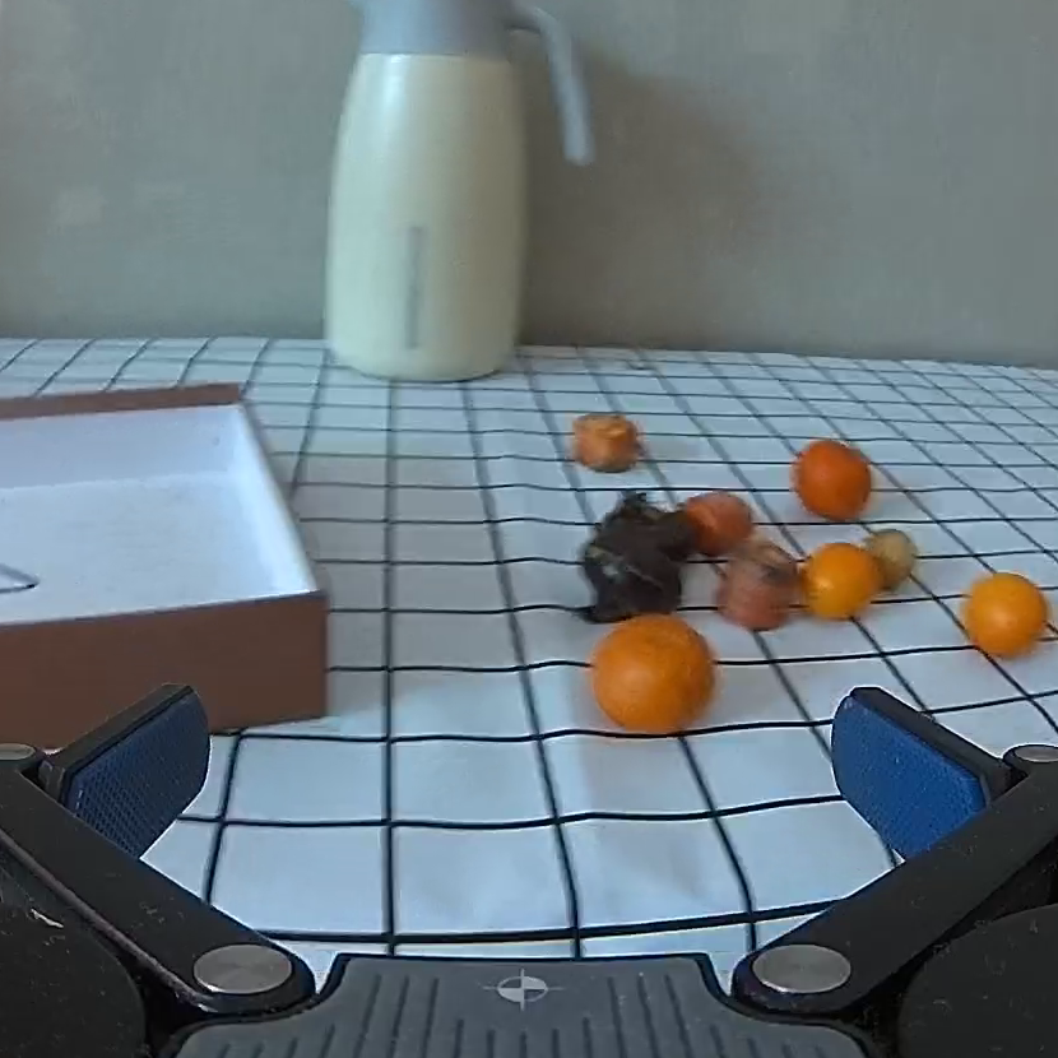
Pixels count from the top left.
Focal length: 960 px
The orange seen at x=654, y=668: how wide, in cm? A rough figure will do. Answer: Best guess: 4 cm.
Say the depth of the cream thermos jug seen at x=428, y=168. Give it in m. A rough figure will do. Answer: About 0.59 m from the camera.
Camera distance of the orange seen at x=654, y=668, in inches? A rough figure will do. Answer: I'd estimate 12 in.
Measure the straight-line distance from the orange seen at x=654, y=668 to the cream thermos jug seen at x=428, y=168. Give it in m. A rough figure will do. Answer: I'd say 0.40 m.
